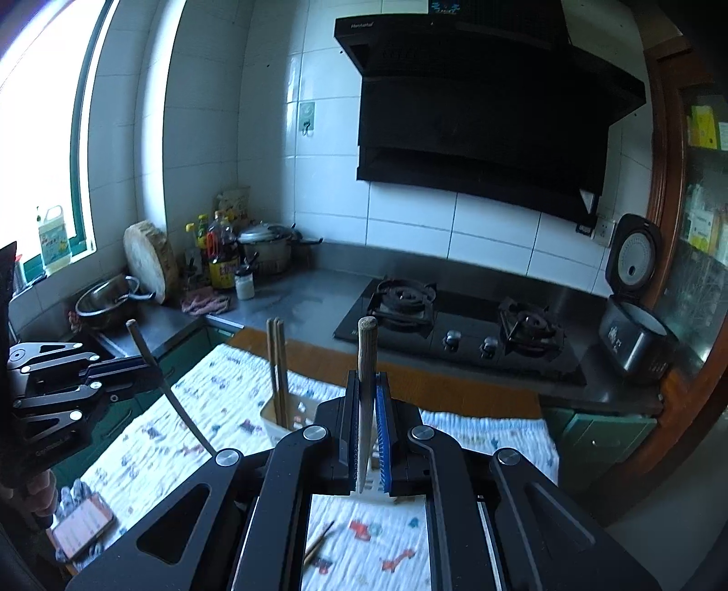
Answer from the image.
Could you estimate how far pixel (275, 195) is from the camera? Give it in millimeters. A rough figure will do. 1117 millimeters
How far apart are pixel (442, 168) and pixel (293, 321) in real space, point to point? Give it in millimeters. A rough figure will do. 695 millimeters
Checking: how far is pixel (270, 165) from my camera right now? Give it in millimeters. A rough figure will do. 1058 millimeters
